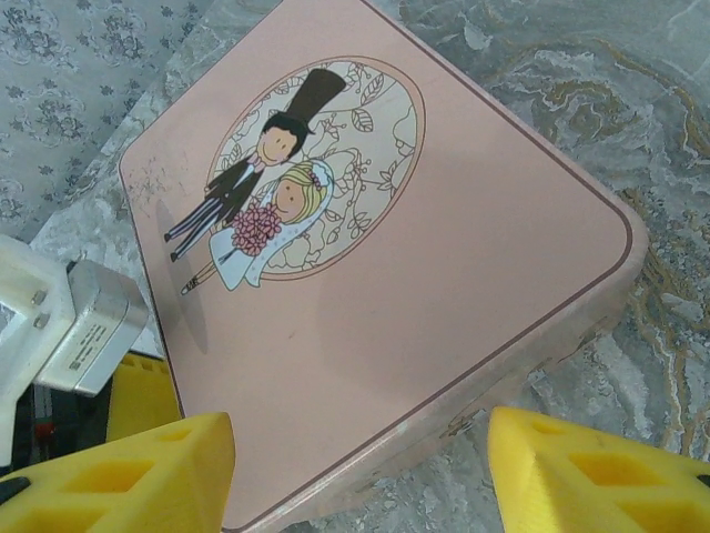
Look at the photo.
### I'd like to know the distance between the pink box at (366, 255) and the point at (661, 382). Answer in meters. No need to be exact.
Estimated: 0.14 m.

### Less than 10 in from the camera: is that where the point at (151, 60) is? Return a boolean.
false

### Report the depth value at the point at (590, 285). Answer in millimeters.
It's roughly 127 mm from the lens.

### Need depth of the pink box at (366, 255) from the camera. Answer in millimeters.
Depth: 164 mm.

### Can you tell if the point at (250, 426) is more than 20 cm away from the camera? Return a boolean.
false

